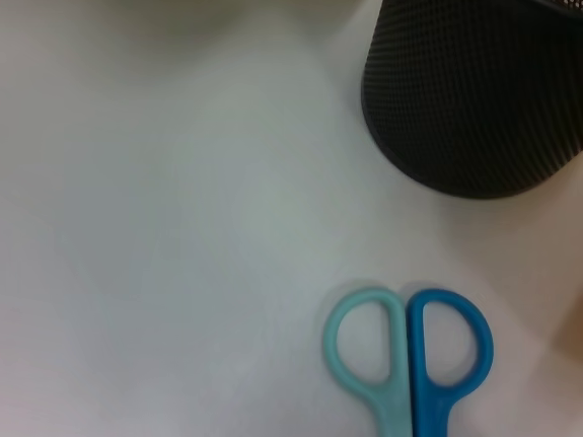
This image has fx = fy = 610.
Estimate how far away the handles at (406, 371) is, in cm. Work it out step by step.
Real size ≈ 4.9 cm
Endpoints: (330, 371), (489, 371)
Size in the image = 489 − 330 = 159 px
Distance = focal length × real size ÷ size in the image = 610 × 4.9 ÷ 159 = 18.8 cm
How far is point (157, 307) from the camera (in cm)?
20.1
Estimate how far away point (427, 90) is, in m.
0.17
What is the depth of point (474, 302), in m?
0.20
